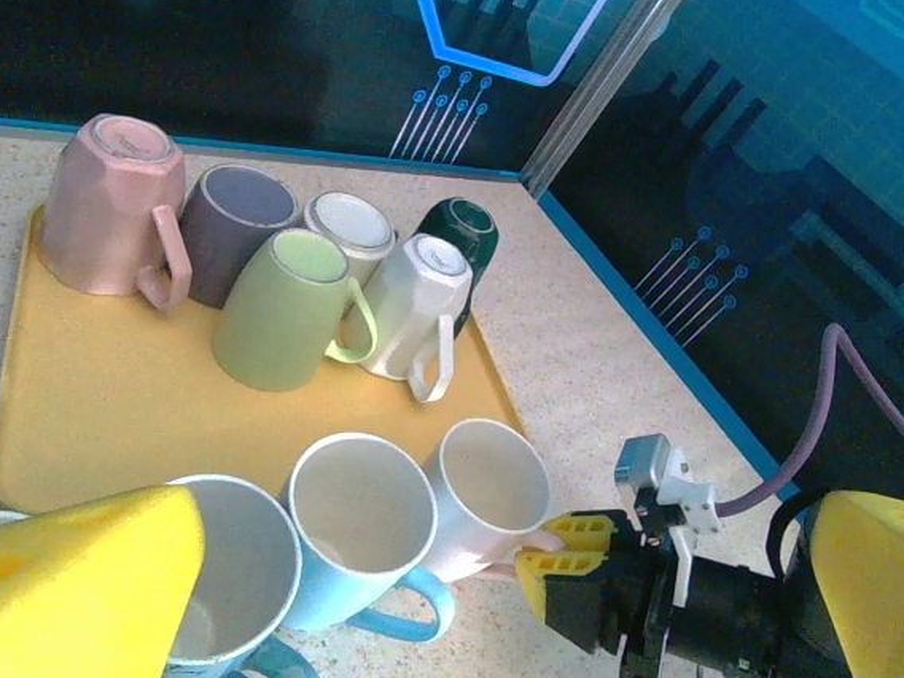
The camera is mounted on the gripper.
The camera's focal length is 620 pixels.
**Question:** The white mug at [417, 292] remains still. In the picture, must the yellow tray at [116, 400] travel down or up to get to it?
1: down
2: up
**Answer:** 2: up

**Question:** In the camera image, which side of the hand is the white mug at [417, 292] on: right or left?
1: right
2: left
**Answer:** 2: left

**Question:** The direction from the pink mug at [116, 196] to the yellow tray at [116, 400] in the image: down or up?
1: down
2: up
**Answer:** 1: down

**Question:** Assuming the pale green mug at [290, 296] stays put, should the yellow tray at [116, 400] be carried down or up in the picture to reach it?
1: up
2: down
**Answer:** 1: up

